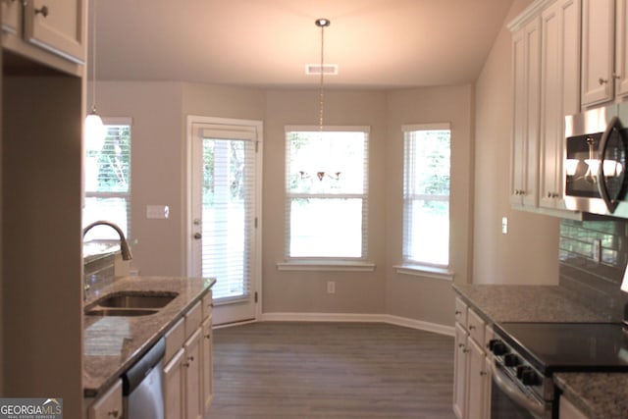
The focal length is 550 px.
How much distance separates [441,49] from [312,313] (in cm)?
295

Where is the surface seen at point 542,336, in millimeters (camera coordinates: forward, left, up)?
(2172, -906, -502)

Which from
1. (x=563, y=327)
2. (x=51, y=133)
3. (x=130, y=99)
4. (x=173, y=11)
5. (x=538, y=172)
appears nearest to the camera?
(x=51, y=133)

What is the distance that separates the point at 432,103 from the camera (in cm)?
539

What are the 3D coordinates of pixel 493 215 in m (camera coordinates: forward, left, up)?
(4.61, -1.51, -0.05)

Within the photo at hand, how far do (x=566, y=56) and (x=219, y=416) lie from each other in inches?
111

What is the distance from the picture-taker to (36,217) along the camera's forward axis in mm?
1551

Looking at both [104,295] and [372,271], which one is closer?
[104,295]

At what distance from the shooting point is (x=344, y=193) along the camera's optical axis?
5816 millimetres

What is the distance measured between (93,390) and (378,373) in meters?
2.93

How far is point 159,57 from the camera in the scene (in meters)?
4.83

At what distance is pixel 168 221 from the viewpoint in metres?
5.21

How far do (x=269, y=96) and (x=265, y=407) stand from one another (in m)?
3.27

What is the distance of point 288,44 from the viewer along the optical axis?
4715 millimetres

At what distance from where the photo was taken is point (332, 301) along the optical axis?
584cm

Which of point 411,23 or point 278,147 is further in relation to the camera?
point 278,147

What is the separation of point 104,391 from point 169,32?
11.5ft

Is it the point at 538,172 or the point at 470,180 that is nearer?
the point at 538,172

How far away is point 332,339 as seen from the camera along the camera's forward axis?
16.9ft

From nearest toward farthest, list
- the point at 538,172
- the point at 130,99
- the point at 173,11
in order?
the point at 538,172 < the point at 173,11 < the point at 130,99

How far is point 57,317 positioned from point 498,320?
1805 mm

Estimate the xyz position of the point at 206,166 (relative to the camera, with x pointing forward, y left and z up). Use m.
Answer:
(5.38, 1.06, 0.42)

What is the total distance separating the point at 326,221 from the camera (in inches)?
230
